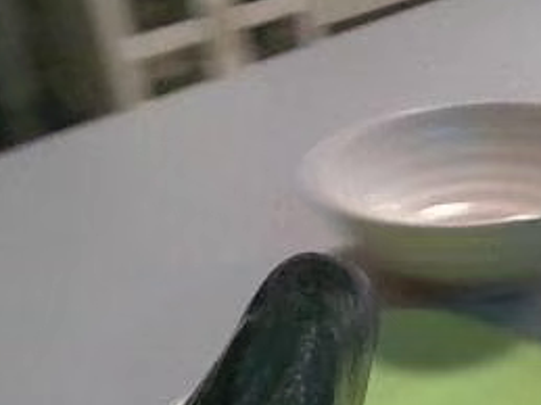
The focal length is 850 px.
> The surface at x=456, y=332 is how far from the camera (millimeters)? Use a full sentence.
The distance from the camera to the surface at x=456, y=332 is 343mm.
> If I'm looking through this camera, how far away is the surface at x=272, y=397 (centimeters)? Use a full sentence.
Relative to the camera, the surface at x=272, y=397 sits at a depth of 6.9cm.
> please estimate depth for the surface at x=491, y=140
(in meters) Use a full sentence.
Measured from the camera, the surface at x=491, y=140 is 0.449m away.
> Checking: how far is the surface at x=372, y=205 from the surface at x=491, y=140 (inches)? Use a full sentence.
The Euclidean distance from the surface at x=372, y=205 to the surface at x=491, y=140 measures 3.1in.
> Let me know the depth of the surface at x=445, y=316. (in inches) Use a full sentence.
In camera coordinates, the surface at x=445, y=316 has a depth of 13.9in.
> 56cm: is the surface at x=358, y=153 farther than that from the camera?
no
